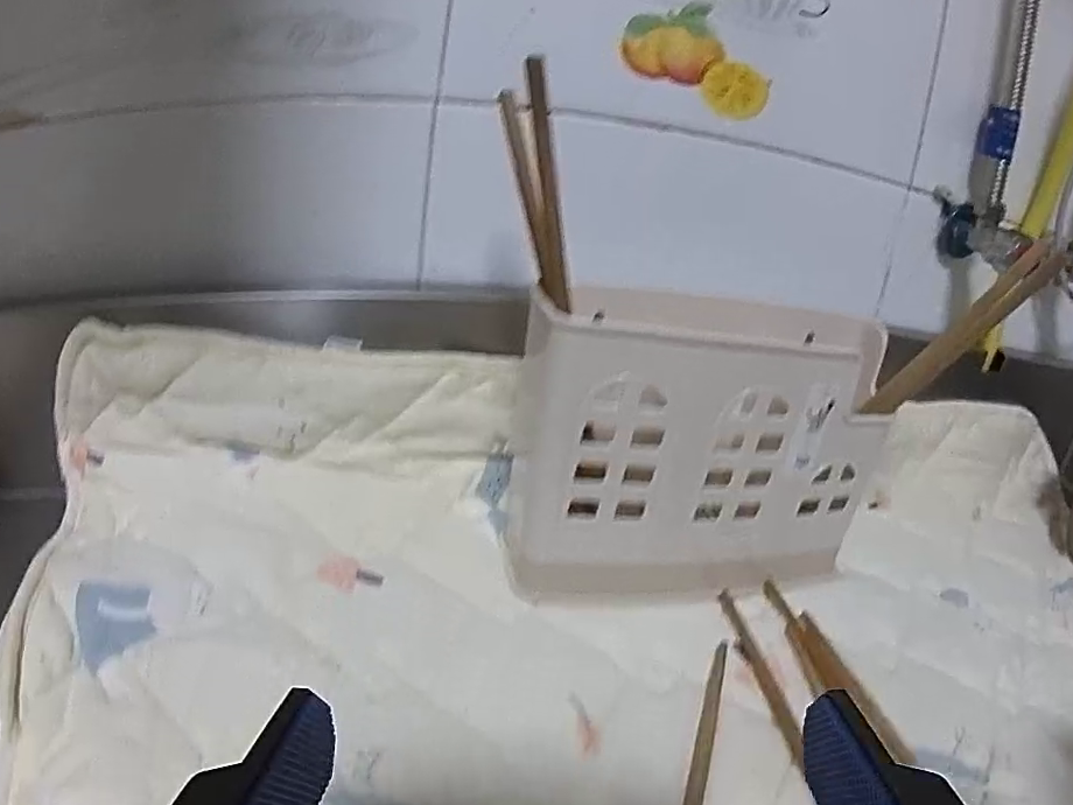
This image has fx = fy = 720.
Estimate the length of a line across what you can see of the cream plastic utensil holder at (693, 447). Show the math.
Real size ≈ 14.9 cm
Opposite edges: (691, 590), (710, 299)
Apparent size = √((710 − 691)² + (590 − 299)²) = 292 px
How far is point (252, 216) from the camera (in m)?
0.352
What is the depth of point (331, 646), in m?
0.300
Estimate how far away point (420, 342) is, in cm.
38.7
